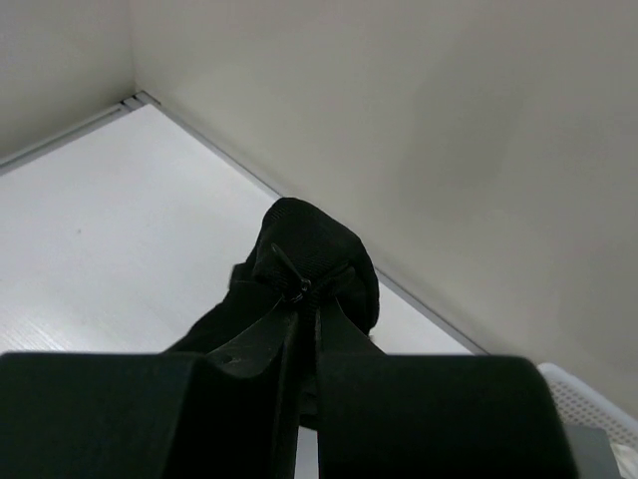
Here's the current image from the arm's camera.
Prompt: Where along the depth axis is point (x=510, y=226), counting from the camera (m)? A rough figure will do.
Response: About 0.55 metres from the camera.

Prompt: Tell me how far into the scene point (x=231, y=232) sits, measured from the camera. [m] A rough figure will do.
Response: That's 0.70 metres.

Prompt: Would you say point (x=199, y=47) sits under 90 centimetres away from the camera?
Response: yes

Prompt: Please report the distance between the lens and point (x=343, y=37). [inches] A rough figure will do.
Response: About 20 inches from the camera.

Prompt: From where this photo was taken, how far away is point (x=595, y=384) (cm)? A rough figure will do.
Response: Its depth is about 65 centimetres.

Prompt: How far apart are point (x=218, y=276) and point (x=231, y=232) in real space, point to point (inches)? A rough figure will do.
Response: Straight line: 4 inches.

